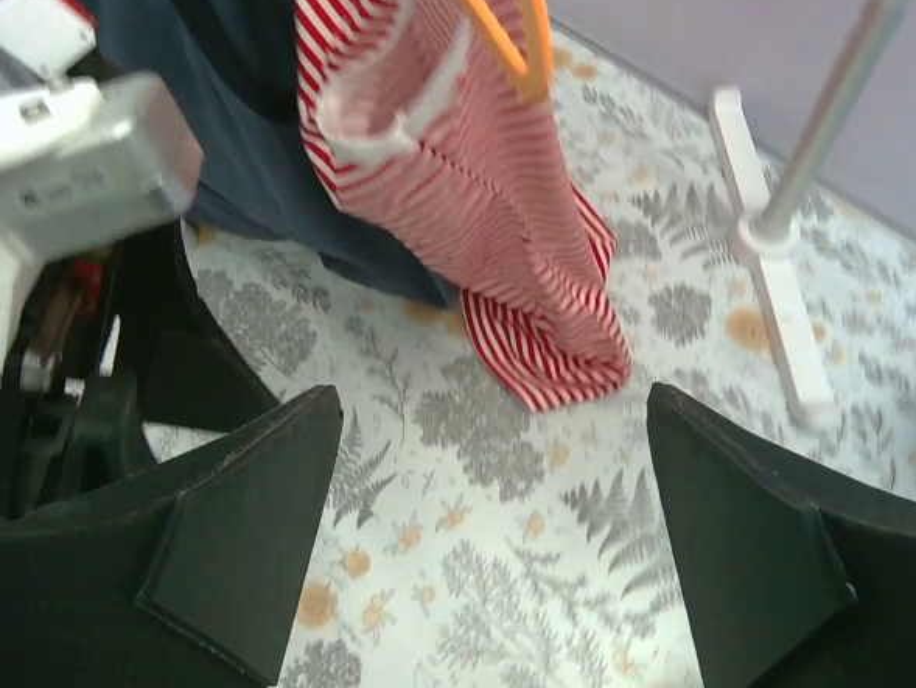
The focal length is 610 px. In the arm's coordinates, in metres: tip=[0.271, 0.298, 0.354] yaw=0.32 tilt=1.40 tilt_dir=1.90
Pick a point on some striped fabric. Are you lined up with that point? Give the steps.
Striped fabric: at (426, 147)
Where the gripper would land if lowered vertically: (513, 584)
Error right in the image ≈ -0.036 m
Error up in the image ≈ 0.156 m
Image right, in the arm's axes = (cos(yaw), sin(yaw)) = (cos(0.32), sin(0.32)) = (0.949, 0.315)
Image up, in the arm's axes = (-sin(yaw), cos(yaw)) = (-0.315, 0.949)
Move = error right · image right + error up · image up = -0.036 · (0.949, 0.315) + 0.156 · (-0.315, 0.949) = (-0.083, 0.137) m
New position = tip + move = (0.271, 0.298) + (-0.083, 0.137) = (0.188, 0.435) m
Length of the move = √((-0.083)² + 0.137²) = 0.160 m
Lined up (within 0.02 m)? 0.160 ≥ 0.02, so no
